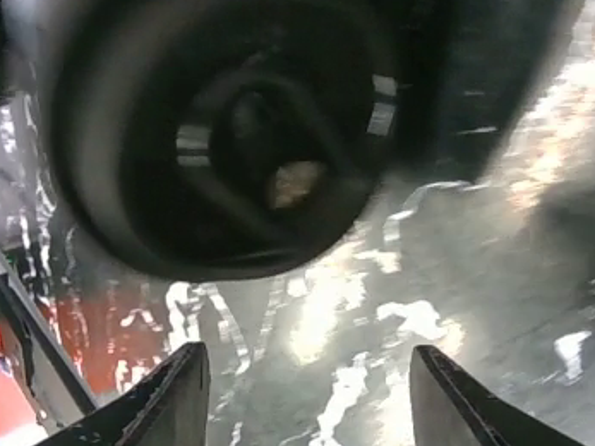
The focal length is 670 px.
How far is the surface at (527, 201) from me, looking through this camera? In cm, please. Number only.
15.1
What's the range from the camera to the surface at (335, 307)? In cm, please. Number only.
21.9
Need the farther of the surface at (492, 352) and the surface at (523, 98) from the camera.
surface at (492, 352)
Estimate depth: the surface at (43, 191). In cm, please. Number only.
41.9
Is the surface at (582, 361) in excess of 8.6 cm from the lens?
yes
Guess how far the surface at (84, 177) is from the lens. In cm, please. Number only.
13.5
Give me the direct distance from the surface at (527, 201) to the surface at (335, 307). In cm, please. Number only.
8.6
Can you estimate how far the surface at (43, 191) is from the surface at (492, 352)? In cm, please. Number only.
32.7
